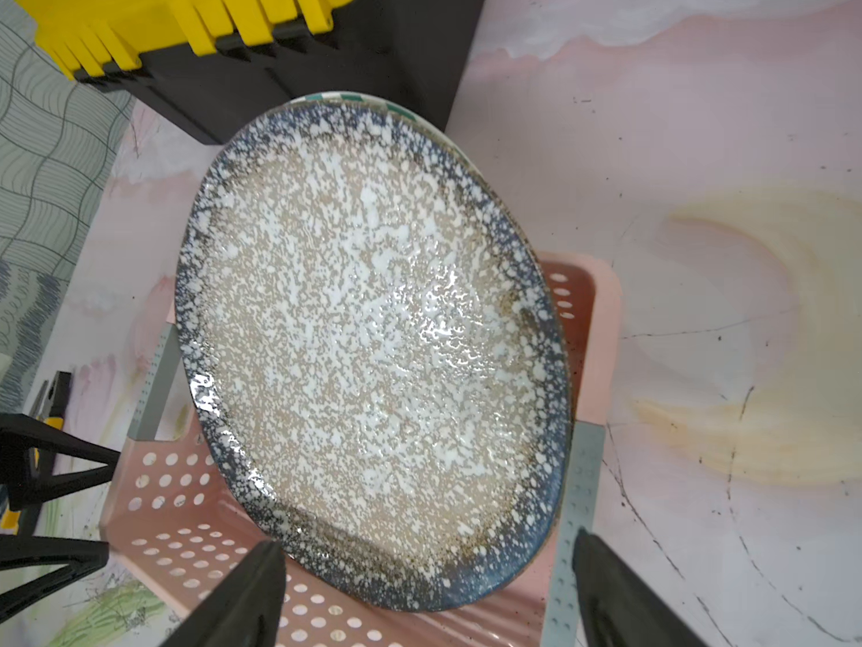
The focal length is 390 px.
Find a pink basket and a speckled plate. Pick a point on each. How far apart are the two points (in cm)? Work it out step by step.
Pink basket: at (180, 532), depth ≈ 27.6 cm
Speckled plate: at (376, 357), depth ≈ 21.5 cm
Offset across the image ≈ 19.0 cm
Depth offset = 27.6 − 21.5 = 6.1 cm
Total distance = √(offset across the image² + depth offset²) = √(19.0² + 6.1²) = 20.0 cm
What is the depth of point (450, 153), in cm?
15.6
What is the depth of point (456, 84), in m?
0.32
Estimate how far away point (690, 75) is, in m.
0.25
